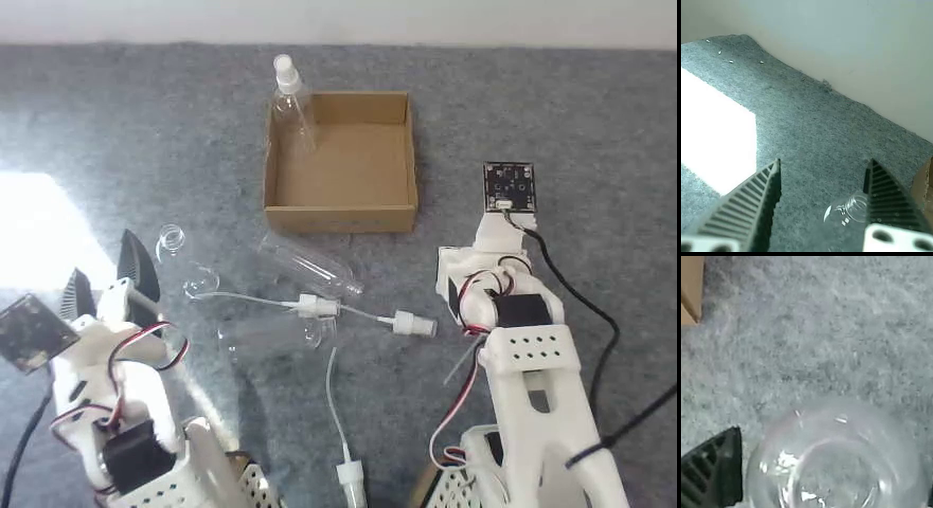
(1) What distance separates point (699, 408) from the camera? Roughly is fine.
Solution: 0.20 m.
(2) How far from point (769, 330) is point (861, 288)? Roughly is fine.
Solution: 0.04 m.
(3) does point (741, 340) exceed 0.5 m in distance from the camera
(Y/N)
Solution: N.
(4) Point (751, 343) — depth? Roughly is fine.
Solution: 0.21 m.
